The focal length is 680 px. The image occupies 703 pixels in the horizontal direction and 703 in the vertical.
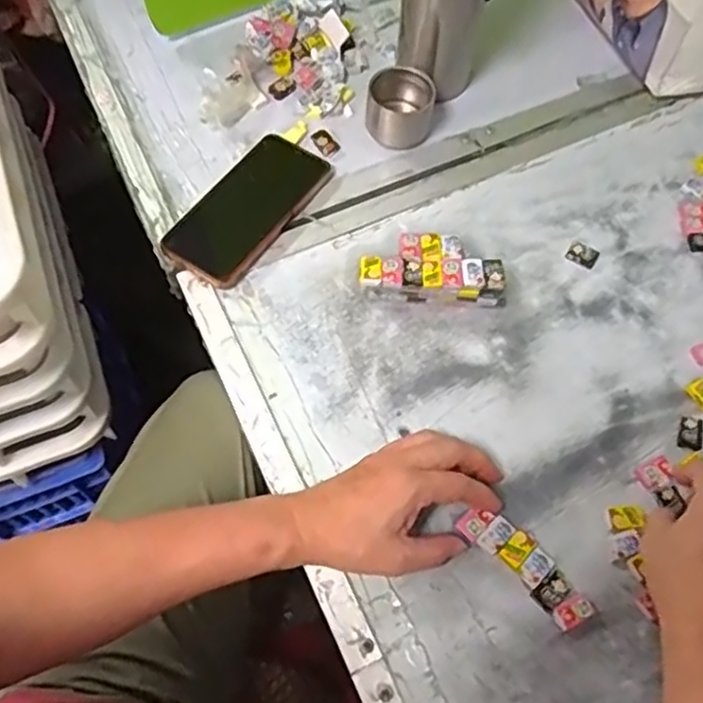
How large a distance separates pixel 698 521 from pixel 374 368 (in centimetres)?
25.9

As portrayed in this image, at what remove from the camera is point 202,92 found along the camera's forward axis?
65.7 centimetres

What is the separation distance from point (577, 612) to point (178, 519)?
0.919 ft

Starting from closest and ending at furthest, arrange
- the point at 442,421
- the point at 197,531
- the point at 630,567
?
the point at 197,531, the point at 630,567, the point at 442,421

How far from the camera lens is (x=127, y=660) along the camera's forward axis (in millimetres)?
503

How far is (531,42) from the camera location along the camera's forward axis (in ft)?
2.39

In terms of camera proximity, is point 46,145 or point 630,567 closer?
point 630,567

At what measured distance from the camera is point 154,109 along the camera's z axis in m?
0.69

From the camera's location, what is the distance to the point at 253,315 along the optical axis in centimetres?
59.2

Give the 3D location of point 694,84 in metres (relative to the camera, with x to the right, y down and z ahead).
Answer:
(0.341, -0.265, 0.678)

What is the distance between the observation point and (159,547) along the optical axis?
414 millimetres

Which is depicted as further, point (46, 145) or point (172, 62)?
point (46, 145)

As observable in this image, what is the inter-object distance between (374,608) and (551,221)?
1.239ft

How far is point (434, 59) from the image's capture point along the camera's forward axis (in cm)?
65.5

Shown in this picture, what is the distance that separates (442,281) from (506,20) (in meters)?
0.36

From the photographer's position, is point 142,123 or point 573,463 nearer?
point 573,463

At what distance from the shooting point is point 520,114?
68.9 cm

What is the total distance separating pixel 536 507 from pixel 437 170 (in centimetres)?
33.0

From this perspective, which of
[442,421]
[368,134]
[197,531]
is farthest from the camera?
[368,134]

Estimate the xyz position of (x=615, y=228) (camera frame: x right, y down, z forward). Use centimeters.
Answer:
(24.3, -11.4, 62.9)

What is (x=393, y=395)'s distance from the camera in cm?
55.8

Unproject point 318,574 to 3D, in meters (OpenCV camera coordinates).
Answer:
(-0.023, 0.160, 0.492)

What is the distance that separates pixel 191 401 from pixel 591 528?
0.35 metres
